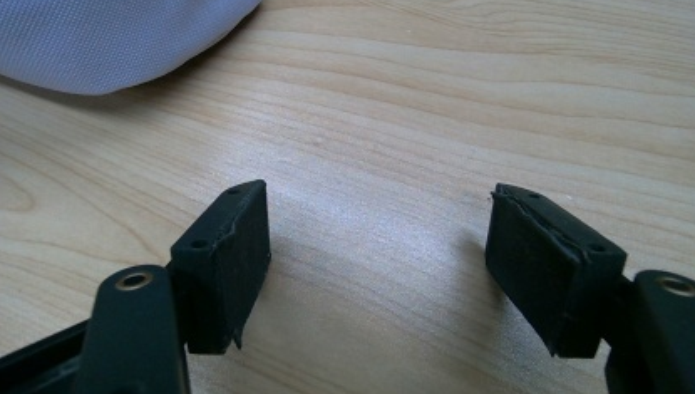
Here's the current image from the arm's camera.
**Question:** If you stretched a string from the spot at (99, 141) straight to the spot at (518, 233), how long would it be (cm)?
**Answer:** 13.3 cm

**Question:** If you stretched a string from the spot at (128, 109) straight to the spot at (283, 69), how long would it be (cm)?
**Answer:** 5.8 cm

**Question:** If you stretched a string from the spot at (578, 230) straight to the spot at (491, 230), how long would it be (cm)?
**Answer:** 2.2 cm

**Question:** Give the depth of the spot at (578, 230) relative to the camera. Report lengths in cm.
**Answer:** 7.1 cm

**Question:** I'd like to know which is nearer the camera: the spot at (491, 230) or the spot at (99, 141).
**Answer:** The spot at (491, 230)

